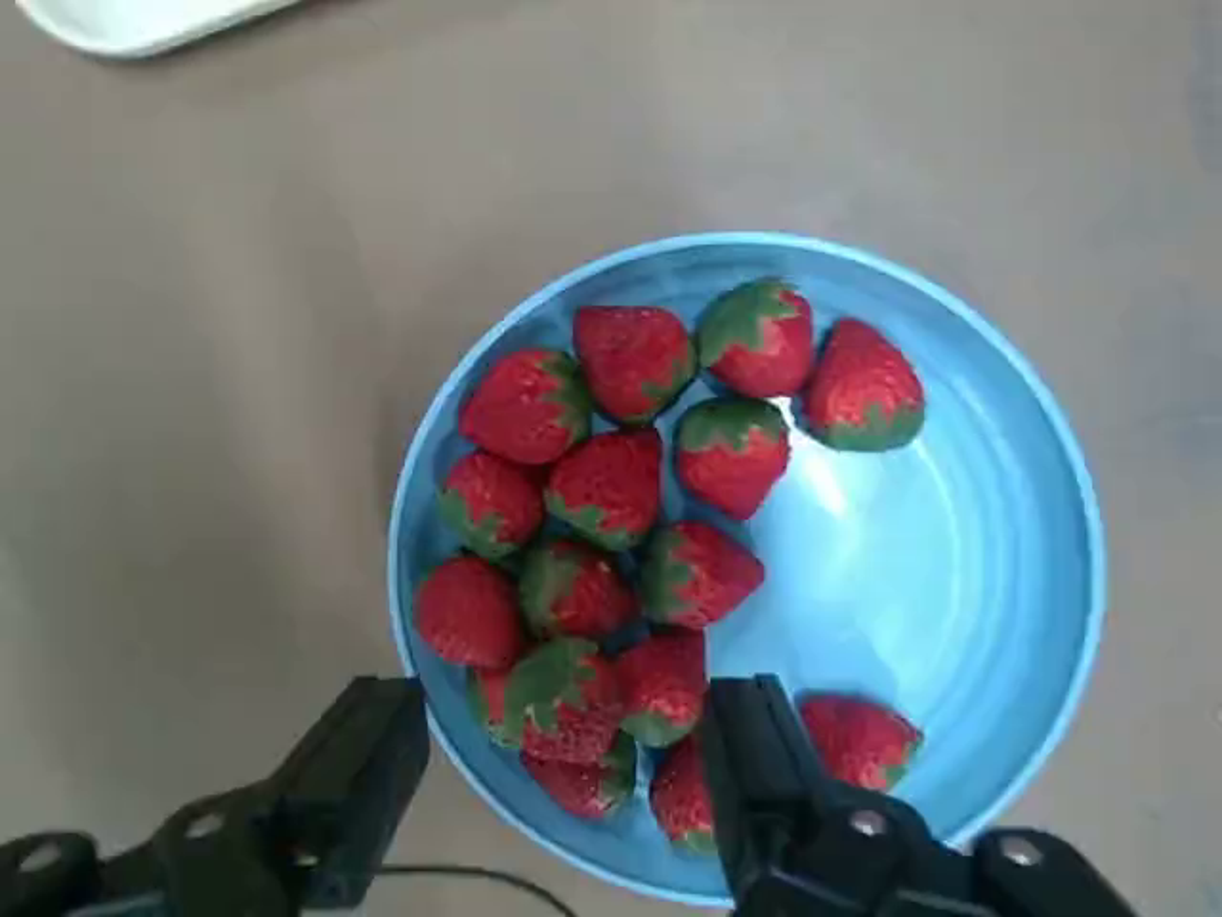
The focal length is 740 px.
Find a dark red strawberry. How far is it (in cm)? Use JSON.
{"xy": [863, 392], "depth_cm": 18.6}
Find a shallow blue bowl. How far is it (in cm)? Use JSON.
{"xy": [936, 583], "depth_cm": 21.9}
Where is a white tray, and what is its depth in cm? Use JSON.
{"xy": [146, 33], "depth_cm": 21.3}
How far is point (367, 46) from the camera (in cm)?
21.2
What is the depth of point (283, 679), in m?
0.254
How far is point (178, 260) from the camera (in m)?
0.230
